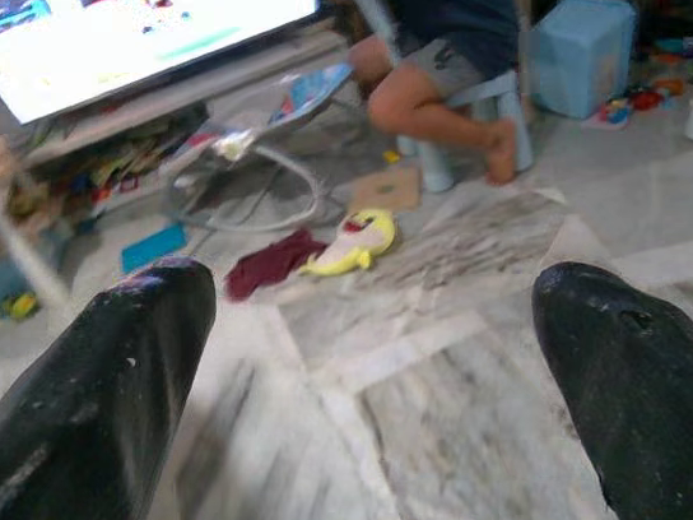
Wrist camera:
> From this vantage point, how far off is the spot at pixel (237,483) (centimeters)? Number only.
95.1
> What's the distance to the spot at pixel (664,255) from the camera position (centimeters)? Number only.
109.7
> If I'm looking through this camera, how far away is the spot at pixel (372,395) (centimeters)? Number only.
102.0
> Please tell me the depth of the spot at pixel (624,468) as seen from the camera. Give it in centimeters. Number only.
7.5
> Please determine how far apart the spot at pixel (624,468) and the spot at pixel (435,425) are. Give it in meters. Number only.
0.920
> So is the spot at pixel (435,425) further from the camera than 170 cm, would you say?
no
